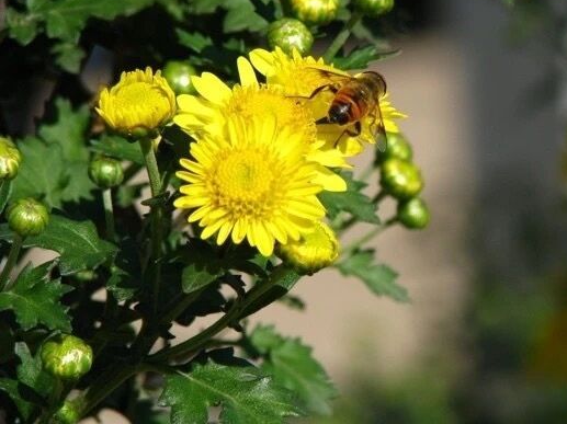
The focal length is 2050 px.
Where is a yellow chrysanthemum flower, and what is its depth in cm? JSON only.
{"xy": [248, 110], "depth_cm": 35.2}
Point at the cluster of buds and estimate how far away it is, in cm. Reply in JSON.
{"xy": [314, 1], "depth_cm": 38.6}
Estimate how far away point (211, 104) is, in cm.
35.5
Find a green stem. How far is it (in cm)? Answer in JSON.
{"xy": [155, 209], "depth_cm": 35.6}
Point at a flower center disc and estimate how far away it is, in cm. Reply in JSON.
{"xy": [248, 182], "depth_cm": 34.4}
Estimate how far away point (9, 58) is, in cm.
43.2
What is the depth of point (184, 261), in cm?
35.2
